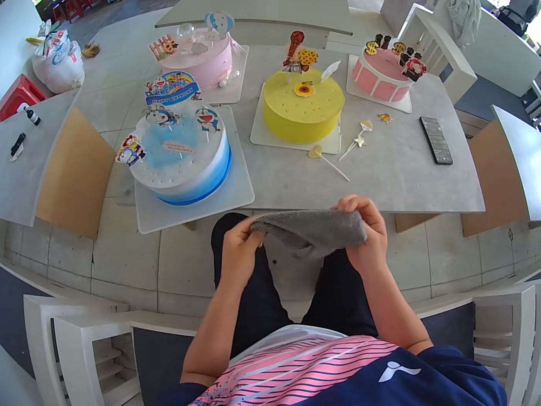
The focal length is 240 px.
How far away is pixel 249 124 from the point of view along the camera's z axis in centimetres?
54.6

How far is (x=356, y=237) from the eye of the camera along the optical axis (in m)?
0.272

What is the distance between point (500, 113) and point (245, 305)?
125.4 cm

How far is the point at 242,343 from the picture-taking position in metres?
0.417

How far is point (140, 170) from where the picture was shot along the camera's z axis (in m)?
0.394

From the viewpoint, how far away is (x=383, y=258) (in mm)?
284

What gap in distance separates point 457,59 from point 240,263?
3.776 feet

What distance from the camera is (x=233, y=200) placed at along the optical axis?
48.5 centimetres

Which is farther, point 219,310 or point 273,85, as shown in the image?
point 273,85

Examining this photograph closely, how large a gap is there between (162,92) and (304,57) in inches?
12.23

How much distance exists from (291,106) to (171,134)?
0.822ft

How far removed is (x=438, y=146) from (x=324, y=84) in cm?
36.9

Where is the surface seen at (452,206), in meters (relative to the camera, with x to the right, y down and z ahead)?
(0.473, 0.010, 0.488)

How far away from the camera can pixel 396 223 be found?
94.5 cm

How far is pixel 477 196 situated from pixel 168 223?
2.670 feet

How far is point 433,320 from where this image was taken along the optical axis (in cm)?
59.1

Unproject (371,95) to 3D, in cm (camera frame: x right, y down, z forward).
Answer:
(28.0, -30.7, 58.2)

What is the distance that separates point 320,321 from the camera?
50.6cm

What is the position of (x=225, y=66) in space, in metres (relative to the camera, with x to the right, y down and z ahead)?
(-0.128, -0.357, 0.543)
